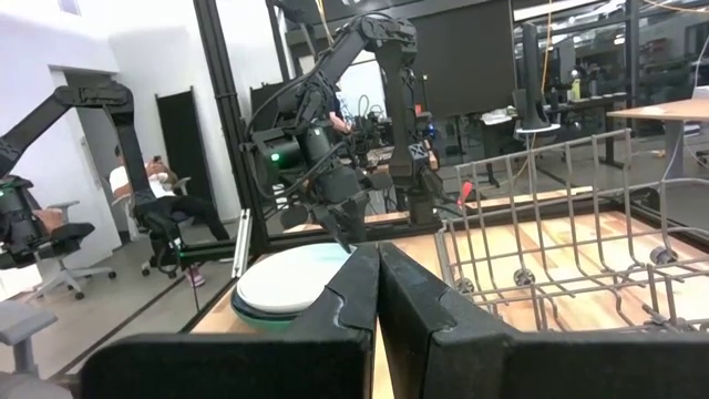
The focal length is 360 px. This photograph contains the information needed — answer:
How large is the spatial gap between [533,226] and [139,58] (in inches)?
182.54

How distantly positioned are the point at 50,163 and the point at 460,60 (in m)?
4.21

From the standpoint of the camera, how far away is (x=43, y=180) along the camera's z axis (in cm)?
329.5

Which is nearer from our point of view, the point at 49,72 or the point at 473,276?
the point at 473,276

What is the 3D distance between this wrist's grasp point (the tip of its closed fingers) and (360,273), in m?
0.03

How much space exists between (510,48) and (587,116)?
1057 mm

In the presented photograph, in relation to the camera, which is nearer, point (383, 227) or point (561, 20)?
point (383, 227)

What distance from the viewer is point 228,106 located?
0.75 m

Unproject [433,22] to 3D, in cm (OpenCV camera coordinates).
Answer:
(87.8, -188.6, 391.0)

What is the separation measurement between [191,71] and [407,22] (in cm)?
393.2

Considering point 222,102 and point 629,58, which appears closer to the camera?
point 222,102

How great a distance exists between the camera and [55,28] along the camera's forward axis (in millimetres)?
3631

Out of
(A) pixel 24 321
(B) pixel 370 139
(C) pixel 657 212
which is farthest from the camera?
(B) pixel 370 139

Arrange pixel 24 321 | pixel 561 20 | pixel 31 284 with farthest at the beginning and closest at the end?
1. pixel 561 20
2. pixel 31 284
3. pixel 24 321

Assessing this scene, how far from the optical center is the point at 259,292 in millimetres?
501

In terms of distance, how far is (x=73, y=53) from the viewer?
376.4 centimetres

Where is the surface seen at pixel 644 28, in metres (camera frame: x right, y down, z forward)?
(2.864, -1.654, 3.524)

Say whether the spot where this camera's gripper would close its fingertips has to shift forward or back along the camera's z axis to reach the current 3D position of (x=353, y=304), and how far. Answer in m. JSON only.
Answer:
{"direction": "back", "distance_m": 0.041}

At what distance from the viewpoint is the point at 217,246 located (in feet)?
2.83

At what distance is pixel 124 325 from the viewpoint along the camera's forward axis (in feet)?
8.04

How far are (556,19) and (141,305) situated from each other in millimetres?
4681

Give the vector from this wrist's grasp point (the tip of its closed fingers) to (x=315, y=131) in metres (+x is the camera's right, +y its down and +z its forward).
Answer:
(-0.067, -0.116, 0.434)

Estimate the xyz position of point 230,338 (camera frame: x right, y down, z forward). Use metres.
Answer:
(-0.012, 0.014, 0.036)

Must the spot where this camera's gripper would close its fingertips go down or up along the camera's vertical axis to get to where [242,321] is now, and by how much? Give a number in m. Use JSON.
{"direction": "down", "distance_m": 0.162}

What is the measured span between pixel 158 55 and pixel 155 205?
12.939ft

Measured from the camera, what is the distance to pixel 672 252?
0.45 meters

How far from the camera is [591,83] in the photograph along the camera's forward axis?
145.93 inches
